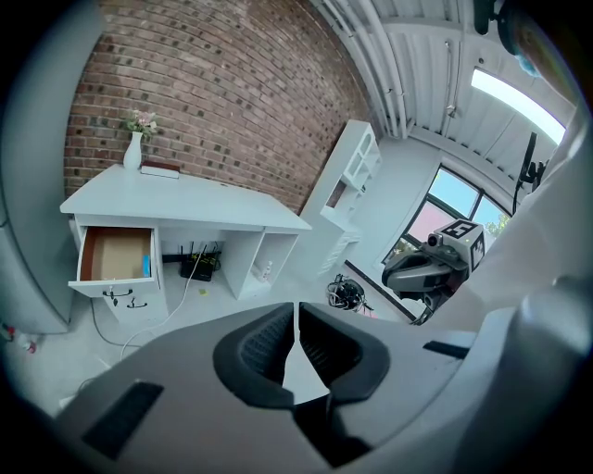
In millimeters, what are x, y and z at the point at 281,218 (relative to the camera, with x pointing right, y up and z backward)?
(-125, 150, -1026)

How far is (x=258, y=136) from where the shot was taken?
1.064 meters

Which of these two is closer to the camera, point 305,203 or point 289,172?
point 289,172

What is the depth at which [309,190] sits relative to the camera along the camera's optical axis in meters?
1.972

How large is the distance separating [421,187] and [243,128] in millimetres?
3253

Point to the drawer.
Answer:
[116, 256]

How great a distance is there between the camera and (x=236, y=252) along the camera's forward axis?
1.134m

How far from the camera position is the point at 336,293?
6.026 feet

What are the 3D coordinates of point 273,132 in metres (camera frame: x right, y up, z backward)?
(-0.229, 0.995, -1.130)

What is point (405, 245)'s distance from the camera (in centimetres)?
261.3

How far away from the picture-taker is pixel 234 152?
101.4 centimetres

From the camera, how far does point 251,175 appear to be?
1251 millimetres

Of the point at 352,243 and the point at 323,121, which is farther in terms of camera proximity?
the point at 352,243

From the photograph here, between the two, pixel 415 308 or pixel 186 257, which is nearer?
pixel 186 257

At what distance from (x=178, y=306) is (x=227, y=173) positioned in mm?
1165

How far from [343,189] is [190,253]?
101.43 inches

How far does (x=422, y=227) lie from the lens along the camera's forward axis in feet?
8.022

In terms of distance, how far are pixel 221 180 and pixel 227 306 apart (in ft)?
3.589
